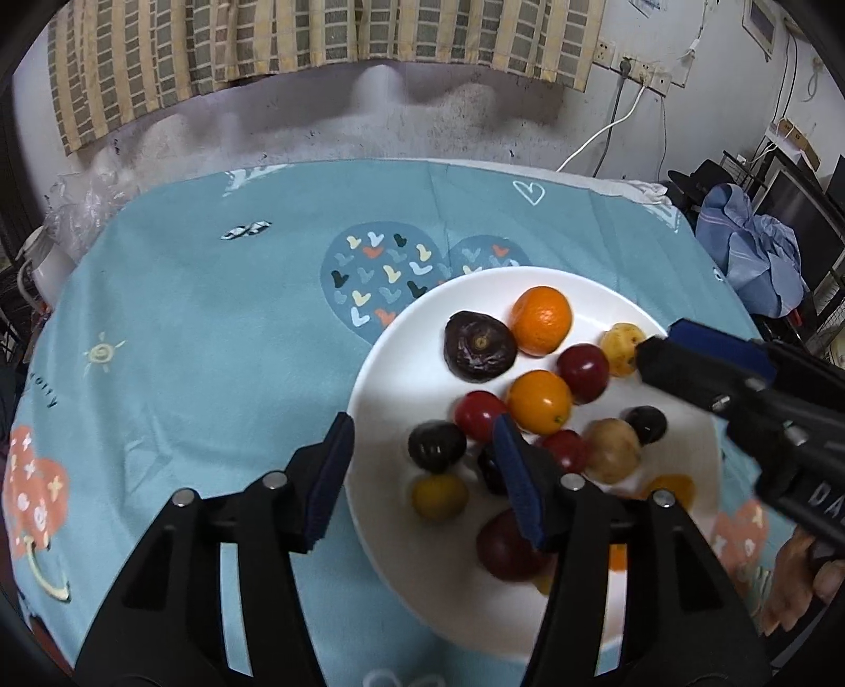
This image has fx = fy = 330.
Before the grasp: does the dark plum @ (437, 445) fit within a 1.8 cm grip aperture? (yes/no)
No
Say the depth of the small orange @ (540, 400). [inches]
6.4 in
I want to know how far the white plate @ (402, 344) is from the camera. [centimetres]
18.9 cm
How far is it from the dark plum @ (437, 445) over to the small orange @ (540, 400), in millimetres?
59 mm
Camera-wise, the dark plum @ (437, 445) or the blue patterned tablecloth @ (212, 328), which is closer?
The dark plum
